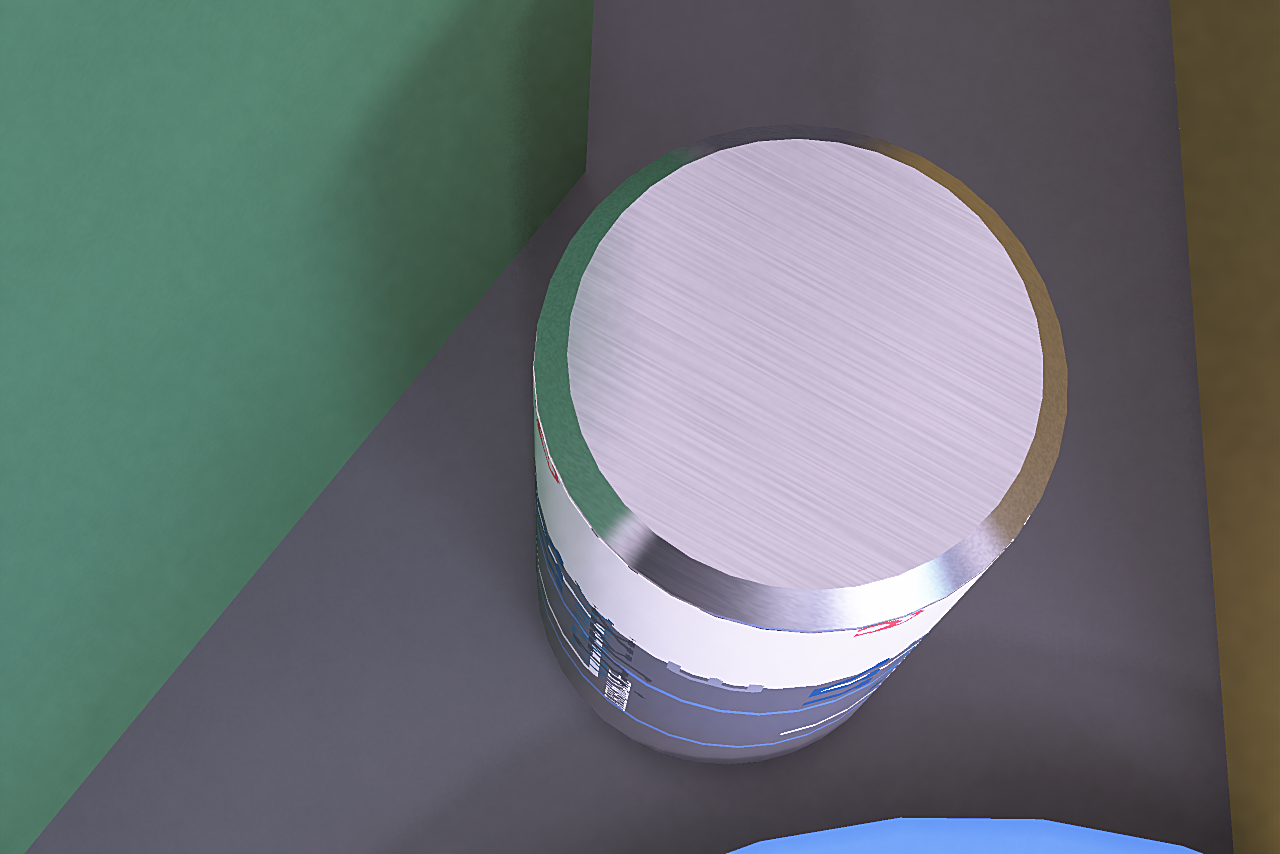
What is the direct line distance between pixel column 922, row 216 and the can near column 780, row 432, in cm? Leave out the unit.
3.4
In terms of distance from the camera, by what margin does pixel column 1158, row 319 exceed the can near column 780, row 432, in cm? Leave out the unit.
13.9
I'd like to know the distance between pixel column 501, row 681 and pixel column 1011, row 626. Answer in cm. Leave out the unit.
9.2
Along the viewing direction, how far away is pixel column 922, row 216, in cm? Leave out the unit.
24.3
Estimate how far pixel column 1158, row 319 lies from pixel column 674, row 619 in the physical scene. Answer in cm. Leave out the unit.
16.7
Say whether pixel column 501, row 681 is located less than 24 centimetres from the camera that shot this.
No
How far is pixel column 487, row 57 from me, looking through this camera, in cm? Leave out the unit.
28.8
